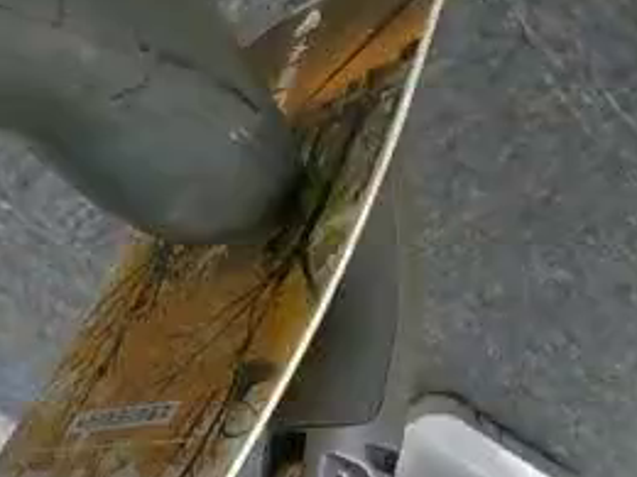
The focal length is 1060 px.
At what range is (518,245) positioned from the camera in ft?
3.540

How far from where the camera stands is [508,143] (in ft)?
3.259

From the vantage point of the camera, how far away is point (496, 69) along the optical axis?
94.4cm

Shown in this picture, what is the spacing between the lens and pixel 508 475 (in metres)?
1.279

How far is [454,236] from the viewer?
107.5 centimetres

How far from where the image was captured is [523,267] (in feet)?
3.604

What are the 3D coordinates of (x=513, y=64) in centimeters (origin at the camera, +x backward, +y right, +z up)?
(-93.8, 16.5, 14.7)

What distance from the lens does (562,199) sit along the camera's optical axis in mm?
1033

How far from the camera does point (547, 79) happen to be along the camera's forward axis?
0.945 metres

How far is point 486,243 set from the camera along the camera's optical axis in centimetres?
107.8
